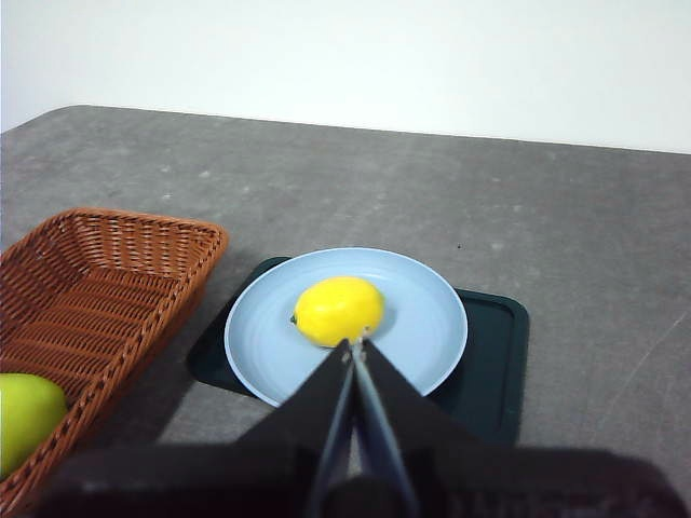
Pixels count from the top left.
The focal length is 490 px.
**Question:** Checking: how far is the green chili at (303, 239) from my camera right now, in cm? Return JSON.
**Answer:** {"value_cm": null}

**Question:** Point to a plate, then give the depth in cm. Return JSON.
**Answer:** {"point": [416, 325], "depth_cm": 42.0}

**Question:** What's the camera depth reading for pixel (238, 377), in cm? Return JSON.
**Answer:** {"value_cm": 35.6}

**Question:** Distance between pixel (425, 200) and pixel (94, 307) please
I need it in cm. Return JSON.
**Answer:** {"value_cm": 38.2}

